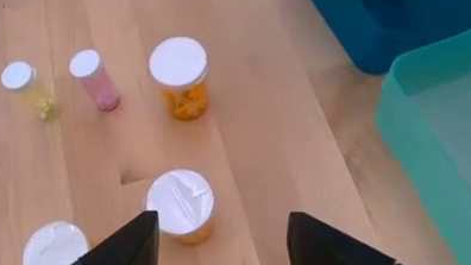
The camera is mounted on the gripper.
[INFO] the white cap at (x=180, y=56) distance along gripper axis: 8.6 inches
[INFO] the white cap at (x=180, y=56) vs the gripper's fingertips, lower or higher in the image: higher
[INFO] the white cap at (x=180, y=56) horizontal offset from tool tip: left: 0.8 inches
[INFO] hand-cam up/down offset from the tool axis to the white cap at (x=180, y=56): up: 1.2 inches
